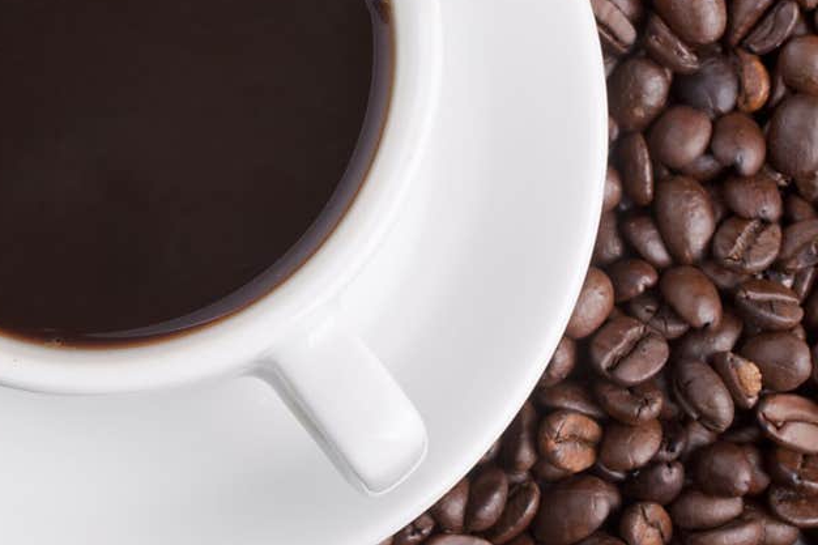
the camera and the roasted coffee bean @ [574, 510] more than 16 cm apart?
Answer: Yep.
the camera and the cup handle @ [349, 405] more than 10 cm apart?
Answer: Yep.
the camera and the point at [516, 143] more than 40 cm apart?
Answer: Nope.
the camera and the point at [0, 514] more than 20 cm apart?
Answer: Yep.
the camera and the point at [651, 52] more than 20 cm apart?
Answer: Yep.
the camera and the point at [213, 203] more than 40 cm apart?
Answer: Nope.
